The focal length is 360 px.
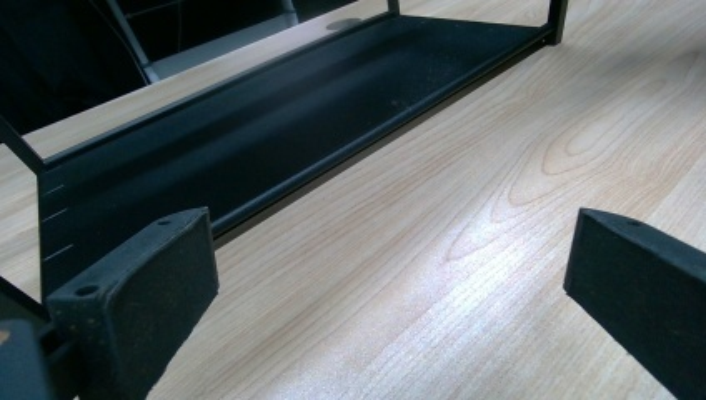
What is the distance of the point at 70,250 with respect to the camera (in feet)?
0.601

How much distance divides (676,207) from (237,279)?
0.184 metres

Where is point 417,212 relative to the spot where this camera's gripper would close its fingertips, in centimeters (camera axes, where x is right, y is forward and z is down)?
(2.0, 5.5, -0.2)

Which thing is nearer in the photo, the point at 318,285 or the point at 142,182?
the point at 318,285

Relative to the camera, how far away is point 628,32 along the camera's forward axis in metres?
0.273

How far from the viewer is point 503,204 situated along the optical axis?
0.163 meters

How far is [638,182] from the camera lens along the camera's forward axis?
157 millimetres

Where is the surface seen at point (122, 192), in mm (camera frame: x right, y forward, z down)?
(-140, 218, -5)

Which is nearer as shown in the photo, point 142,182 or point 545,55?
point 142,182

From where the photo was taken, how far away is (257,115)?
263 millimetres

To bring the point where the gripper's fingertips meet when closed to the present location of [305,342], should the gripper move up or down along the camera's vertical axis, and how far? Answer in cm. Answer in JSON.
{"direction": "down", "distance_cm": 4.3}

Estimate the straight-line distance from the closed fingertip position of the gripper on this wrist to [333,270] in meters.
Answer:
0.048

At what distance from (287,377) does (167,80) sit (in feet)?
1.213

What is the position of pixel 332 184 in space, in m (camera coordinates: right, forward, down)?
(-0.011, 0.196, -0.009)

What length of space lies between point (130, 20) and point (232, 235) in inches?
58.29

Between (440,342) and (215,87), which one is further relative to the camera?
(215,87)

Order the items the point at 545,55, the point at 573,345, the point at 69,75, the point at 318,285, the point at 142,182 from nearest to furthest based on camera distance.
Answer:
the point at 573,345, the point at 318,285, the point at 142,182, the point at 545,55, the point at 69,75

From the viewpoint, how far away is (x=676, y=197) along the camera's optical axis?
14.7cm

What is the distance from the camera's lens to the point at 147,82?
139.9cm

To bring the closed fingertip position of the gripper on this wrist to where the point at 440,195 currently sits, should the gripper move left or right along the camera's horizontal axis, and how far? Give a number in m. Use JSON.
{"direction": "right", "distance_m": 0.032}

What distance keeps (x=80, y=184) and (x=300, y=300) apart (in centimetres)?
19.0

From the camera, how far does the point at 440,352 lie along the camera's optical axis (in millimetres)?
117

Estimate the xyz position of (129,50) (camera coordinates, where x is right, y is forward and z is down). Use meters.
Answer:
(-0.834, 1.336, -0.557)

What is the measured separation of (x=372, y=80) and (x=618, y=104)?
156mm

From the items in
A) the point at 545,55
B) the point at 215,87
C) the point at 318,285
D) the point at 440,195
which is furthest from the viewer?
the point at 215,87

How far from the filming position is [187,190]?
0.205 m

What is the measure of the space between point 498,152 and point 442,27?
194mm
